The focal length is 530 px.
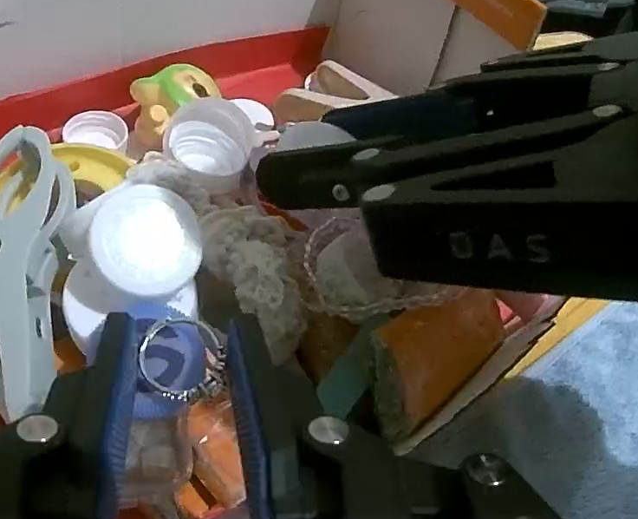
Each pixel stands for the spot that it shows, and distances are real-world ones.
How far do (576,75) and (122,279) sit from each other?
0.14 m

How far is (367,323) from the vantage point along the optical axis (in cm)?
16.4

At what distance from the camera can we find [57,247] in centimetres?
14.5

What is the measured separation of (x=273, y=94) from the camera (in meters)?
0.29

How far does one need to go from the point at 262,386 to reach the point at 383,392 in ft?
0.21

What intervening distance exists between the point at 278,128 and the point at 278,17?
70 millimetres

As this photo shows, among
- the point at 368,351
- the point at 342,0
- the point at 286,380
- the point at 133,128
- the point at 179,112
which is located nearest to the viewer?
the point at 286,380

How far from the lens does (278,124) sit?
0.875 ft

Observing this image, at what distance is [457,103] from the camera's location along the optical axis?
16.3 cm

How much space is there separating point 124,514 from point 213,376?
0.209 ft

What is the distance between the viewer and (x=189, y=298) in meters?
0.14

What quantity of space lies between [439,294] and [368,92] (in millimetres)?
138

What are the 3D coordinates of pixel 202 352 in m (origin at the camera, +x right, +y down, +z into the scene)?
(-0.029, 0.024, 0.134)

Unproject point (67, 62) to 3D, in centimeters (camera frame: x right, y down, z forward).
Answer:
(-11.5, -9.2, 21.6)

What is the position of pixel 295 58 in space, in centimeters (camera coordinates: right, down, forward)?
(-1.1, -12.2, 31.0)

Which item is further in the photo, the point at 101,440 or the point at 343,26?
the point at 343,26

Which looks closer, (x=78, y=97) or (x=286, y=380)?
(x=286, y=380)

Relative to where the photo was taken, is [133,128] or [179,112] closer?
[179,112]

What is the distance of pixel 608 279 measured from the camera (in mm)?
80

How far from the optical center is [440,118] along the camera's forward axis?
167mm

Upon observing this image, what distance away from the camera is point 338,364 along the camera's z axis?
160mm

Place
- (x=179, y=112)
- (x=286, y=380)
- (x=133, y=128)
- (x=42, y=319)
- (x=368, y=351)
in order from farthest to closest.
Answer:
1. (x=133, y=128)
2. (x=179, y=112)
3. (x=368, y=351)
4. (x=42, y=319)
5. (x=286, y=380)
